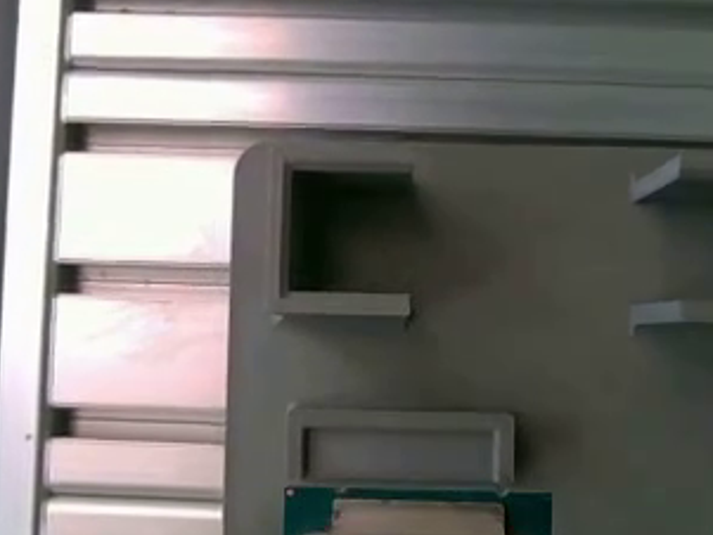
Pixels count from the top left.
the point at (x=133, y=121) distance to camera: 10 in.
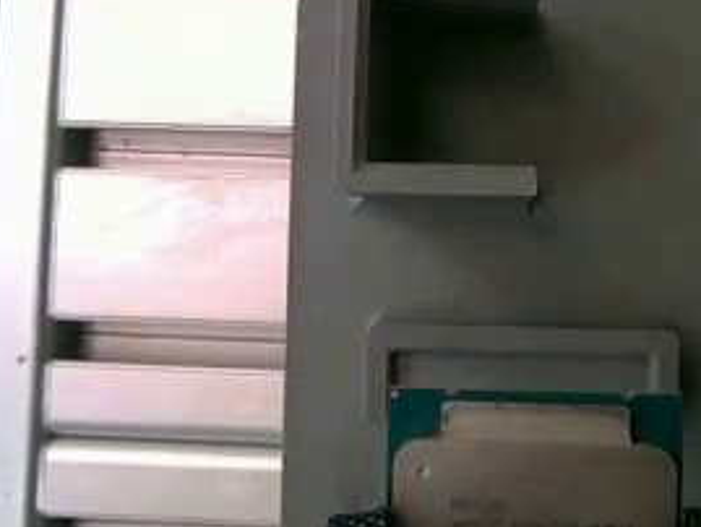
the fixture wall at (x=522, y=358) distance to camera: 8 in.
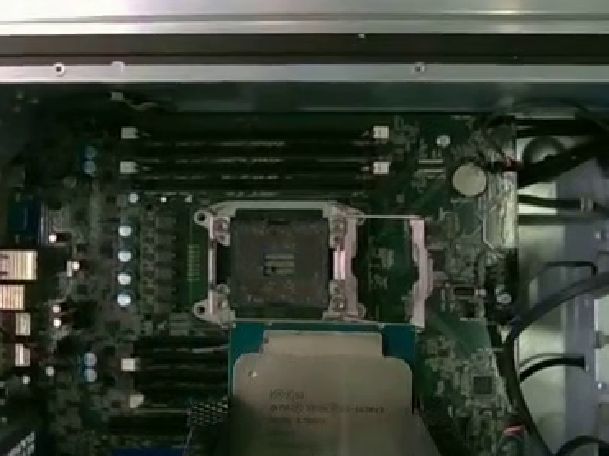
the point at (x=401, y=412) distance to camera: 6 in.
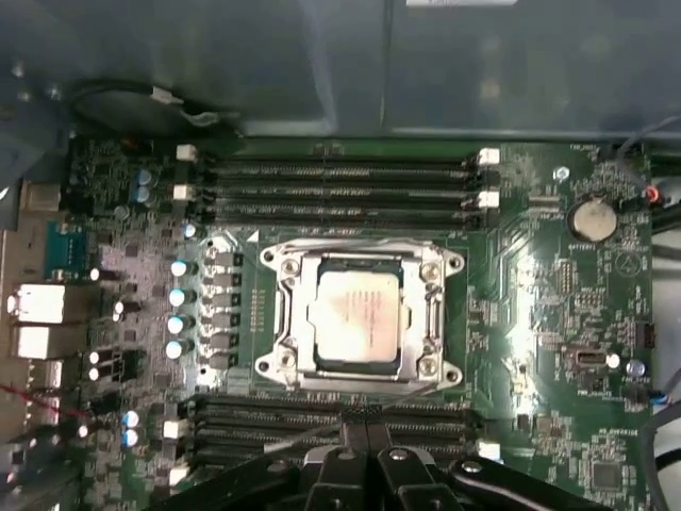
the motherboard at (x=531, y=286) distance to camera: 8 in.
